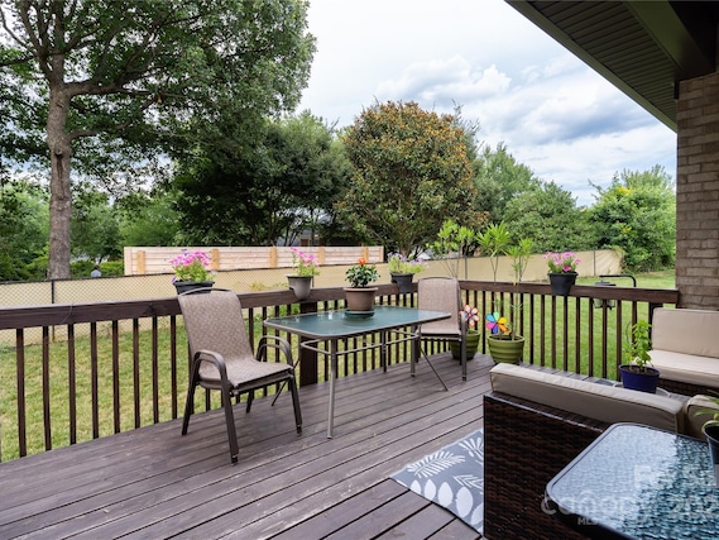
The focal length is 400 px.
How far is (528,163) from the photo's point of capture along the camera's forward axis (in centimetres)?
2000

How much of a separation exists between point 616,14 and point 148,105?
28.3 ft

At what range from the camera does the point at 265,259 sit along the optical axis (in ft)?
31.9

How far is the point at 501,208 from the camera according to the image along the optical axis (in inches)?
580

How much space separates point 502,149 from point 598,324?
46.0 ft

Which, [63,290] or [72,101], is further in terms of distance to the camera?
[72,101]

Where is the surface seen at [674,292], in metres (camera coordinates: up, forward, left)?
(-0.20, 3.59, -2.82)

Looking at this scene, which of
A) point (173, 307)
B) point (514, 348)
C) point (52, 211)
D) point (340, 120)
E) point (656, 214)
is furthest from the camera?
point (340, 120)

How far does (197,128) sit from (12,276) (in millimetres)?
6671

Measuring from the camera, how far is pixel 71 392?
8.14 ft

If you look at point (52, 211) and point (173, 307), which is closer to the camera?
point (173, 307)

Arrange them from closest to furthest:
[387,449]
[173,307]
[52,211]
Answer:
[387,449] < [173,307] < [52,211]

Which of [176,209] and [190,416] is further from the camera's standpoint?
[176,209]

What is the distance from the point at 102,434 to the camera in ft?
12.2

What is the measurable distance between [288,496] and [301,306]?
1898mm

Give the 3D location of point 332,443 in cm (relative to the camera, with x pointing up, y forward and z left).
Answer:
(-107, 249, 16)

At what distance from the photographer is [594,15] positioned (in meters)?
2.89

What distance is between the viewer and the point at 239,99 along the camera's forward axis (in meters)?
8.31

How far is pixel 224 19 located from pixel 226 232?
20.1 ft

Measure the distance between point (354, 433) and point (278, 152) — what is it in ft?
33.5

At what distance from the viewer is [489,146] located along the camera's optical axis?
18879 mm

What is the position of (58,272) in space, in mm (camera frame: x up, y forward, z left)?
(-50, 8011, 5995)

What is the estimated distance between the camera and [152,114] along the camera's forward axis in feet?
29.4
